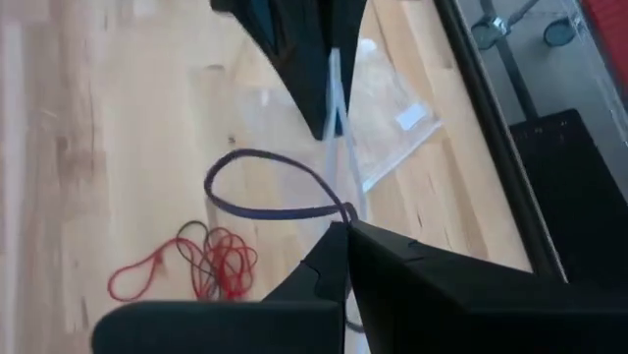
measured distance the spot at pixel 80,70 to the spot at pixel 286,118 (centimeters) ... 23
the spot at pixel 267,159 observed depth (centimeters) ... 36
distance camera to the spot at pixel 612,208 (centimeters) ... 61
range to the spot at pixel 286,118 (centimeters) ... 37
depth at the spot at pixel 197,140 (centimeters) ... 35
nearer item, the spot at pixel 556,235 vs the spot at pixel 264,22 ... spot at pixel 264,22
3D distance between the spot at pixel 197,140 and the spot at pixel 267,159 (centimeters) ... 8
